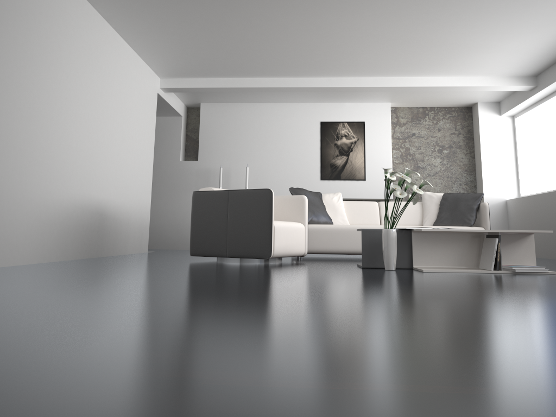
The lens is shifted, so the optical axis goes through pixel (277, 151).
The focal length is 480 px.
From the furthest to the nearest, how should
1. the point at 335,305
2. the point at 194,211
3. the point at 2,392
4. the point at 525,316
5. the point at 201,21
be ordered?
the point at 201,21, the point at 194,211, the point at 335,305, the point at 525,316, the point at 2,392

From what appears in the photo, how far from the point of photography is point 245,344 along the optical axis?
3.62ft

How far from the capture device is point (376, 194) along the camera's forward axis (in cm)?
785

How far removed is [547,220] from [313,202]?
10.7 ft

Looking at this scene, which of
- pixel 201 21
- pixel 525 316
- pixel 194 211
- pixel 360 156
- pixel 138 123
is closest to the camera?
pixel 525 316

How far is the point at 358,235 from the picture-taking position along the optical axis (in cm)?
537

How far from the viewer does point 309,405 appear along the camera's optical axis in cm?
71

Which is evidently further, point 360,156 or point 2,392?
point 360,156

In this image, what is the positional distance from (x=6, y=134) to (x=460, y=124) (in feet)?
23.0

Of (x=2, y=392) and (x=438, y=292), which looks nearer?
(x=2, y=392)

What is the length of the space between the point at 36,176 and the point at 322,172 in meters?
4.93

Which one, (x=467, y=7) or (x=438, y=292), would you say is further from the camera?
(x=467, y=7)

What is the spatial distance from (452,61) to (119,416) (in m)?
6.23

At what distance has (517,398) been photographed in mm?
754

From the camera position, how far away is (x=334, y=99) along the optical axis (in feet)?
26.1

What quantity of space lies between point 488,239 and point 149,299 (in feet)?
9.22

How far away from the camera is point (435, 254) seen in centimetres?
381

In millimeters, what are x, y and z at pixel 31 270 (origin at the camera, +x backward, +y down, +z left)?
(-3180, 792, 1638)

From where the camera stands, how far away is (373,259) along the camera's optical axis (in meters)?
3.85

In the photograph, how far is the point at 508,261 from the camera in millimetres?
3789

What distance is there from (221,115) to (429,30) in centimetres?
406

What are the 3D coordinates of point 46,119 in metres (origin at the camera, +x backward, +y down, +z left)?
(-3.99, -0.27, 1.93)

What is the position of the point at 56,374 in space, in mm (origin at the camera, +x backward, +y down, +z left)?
(-845, 396, 391)
